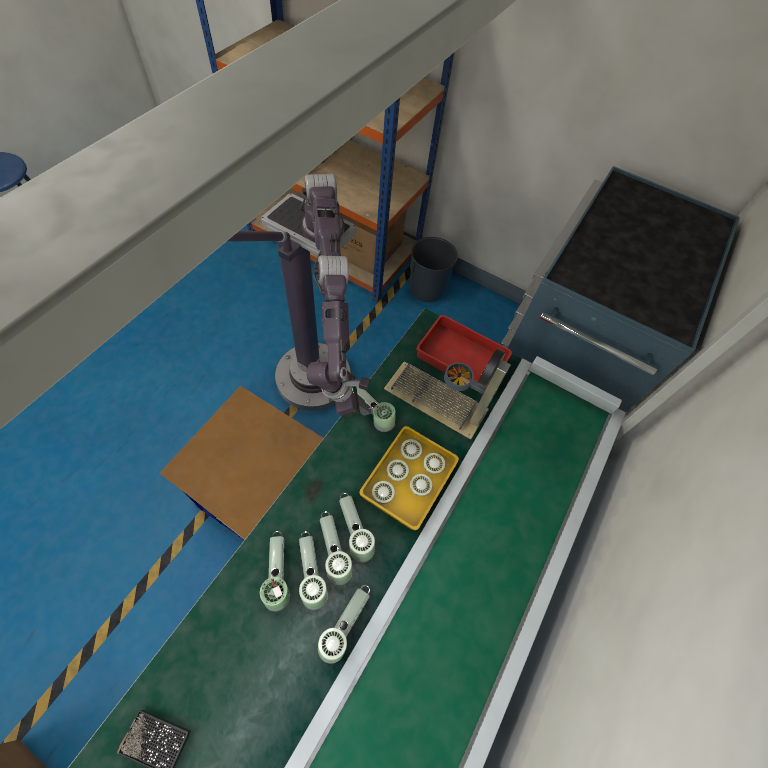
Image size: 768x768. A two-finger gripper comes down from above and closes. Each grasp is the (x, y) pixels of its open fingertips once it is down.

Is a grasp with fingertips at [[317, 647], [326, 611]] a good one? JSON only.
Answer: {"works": false, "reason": "finger_hits_object"}

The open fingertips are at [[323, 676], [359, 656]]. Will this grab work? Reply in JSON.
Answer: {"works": false, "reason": "misses"}

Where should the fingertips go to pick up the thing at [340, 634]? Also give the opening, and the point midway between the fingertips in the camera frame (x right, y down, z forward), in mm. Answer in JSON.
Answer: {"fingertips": [[318, 659], [346, 629]], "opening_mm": 82, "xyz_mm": [-113, 576, 1044]}

